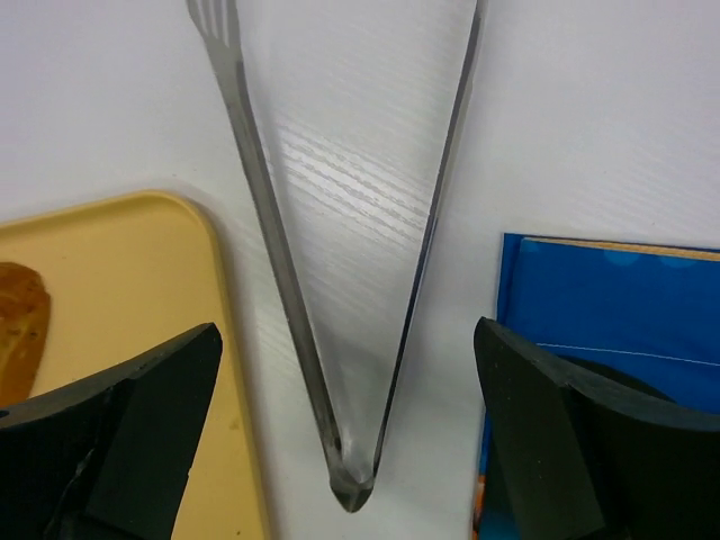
The surface at (109, 150) — depth? Tell me briefly. Approximately 23.2 cm.
Between the surface at (109, 150) and the surface at (446, 95), what's the distance? Tell me briefly. Estimated: 17.4 cm.
Along the viewing direction, how far away is the surface at (348, 426)? Tell me briefly. It's about 21.3 cm away.
Distance, the surface at (306, 483) to the surface at (348, 426)? Tell me briefly. Close to 3.7 cm.
distance from camera to the surface at (90, 367)? Tell me briefly. About 23.9 cm.
Which one is more distant from the lens: the surface at (632, 424) or the surface at (446, 95)? Tell me briefly. The surface at (446, 95) is further.
Let me check the distance from the surface at (71, 413) to the surface at (90, 367). Tell me briefly. Roughly 19.1 cm.
